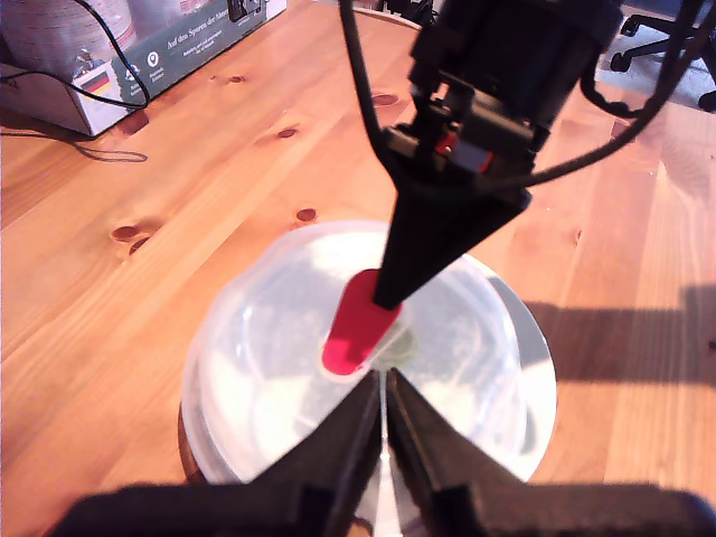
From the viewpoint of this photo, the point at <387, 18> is 622 mm away.
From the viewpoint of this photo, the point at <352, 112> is 490 mm away.
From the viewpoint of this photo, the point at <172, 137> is 446 mm away.
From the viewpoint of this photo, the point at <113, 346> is 311 mm away.
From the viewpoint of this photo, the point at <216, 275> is 352 mm away.
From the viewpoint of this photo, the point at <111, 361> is 304 mm away.
